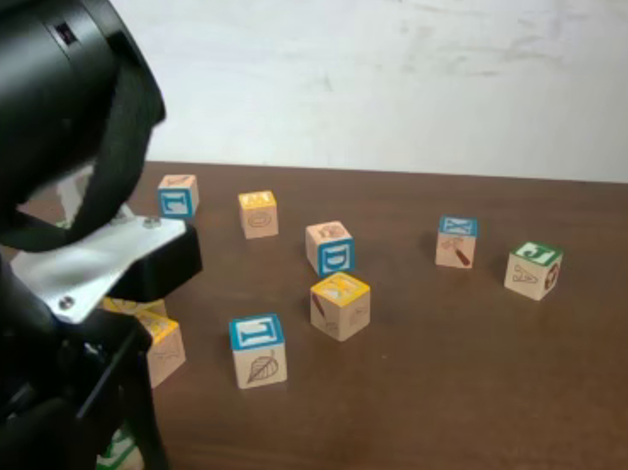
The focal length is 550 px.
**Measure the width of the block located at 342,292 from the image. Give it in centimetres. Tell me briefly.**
Side to side, the width of the block located at 342,292 is about 3.9 cm.

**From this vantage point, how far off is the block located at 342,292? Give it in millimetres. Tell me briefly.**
Measured from the camera, the block located at 342,292 is 369 mm away.

